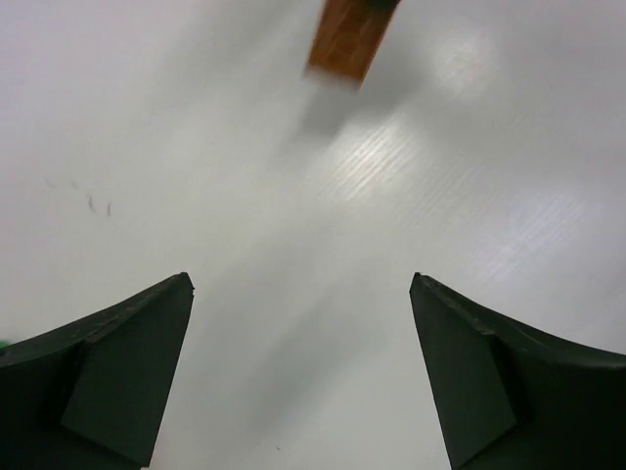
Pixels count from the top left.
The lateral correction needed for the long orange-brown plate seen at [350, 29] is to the right.
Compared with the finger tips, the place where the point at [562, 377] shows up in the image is lower.
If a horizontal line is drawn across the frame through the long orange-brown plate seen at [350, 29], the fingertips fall below it.
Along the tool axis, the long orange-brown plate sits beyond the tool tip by 11.1 cm.
